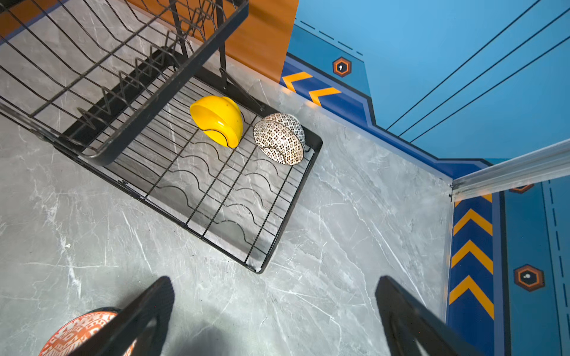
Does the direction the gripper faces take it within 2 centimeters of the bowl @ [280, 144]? Nope.
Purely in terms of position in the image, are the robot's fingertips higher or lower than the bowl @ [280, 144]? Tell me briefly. In the image, the robot's fingertips appear lower than the bowl @ [280, 144].
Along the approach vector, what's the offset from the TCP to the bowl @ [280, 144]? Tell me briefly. Still 30.2 centimeters.
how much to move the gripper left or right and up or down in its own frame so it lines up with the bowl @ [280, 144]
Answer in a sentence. The gripper should go 0.9 centimeters to the right and 3.9 centimeters down.
